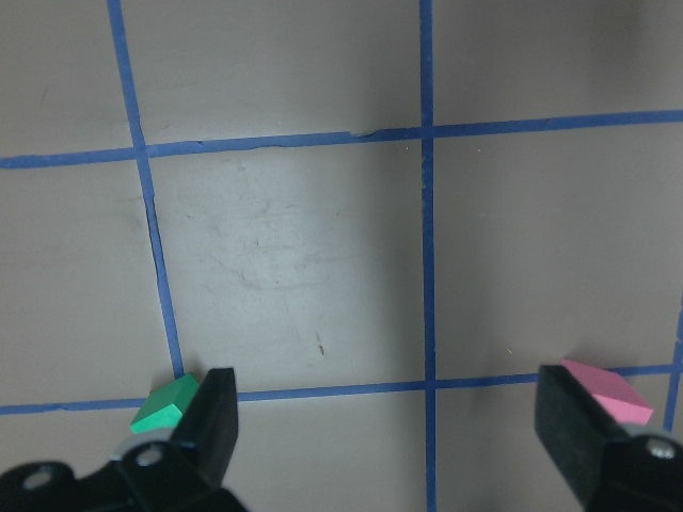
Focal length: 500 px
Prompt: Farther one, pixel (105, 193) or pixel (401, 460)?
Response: pixel (401, 460)

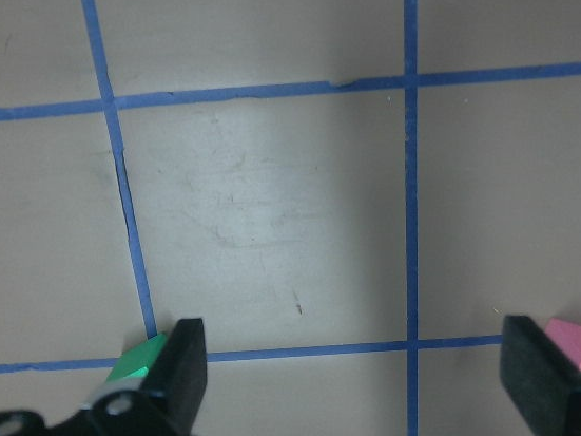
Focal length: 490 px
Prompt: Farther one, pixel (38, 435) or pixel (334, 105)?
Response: pixel (334, 105)

